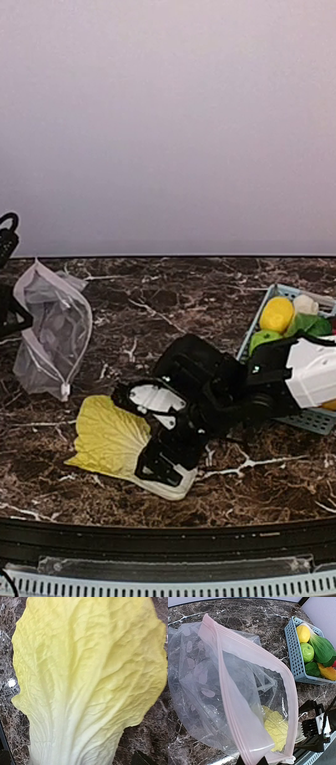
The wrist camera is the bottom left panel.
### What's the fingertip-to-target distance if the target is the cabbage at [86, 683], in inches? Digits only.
2.3

